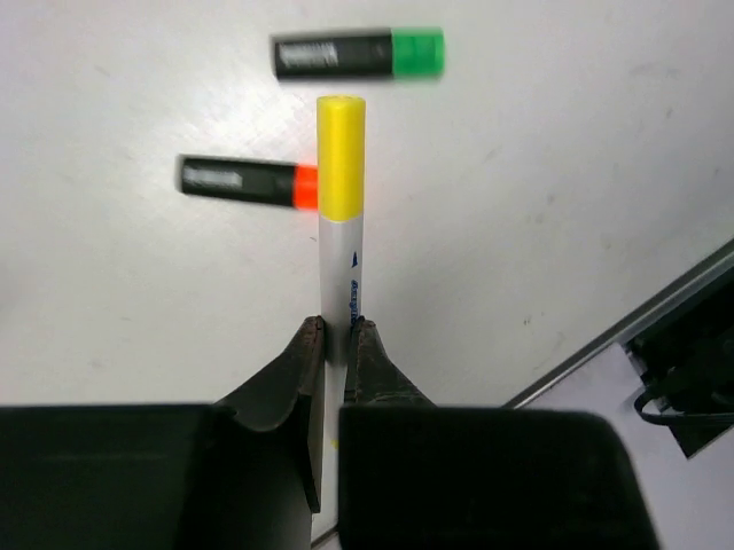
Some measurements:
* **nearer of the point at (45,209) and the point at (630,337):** The point at (45,209).
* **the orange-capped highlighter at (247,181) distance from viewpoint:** 281 millimetres.
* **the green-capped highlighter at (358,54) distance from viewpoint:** 271 millimetres.
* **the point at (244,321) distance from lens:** 307 millimetres.
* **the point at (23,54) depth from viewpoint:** 269 millimetres.
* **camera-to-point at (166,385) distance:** 310 millimetres.
